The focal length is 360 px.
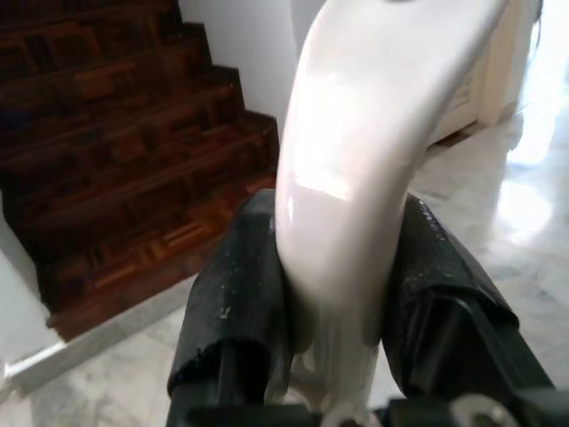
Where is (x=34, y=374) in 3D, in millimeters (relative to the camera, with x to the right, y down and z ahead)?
(-656, 427, 939)

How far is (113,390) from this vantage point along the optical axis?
916 millimetres

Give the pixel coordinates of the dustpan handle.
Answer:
(356, 151)

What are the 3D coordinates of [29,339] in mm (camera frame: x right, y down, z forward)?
(-652, 329, 916)

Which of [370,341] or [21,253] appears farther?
[21,253]

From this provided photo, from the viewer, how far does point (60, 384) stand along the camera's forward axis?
954 mm

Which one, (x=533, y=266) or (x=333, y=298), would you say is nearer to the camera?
(x=333, y=298)

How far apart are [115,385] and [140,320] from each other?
0.18 m

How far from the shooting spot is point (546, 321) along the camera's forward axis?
86.8 centimetres

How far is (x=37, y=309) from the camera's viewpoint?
89.7 centimetres

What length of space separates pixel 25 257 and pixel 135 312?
327 millimetres

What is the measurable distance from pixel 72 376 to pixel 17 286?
296 millimetres

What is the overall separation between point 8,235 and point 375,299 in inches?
44.56

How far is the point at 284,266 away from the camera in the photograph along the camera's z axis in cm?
6.4

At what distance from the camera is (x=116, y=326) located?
1.01m

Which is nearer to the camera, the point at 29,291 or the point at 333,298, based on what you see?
the point at 333,298

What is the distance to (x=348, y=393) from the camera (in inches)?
2.99

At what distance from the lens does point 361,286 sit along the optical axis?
0.199ft
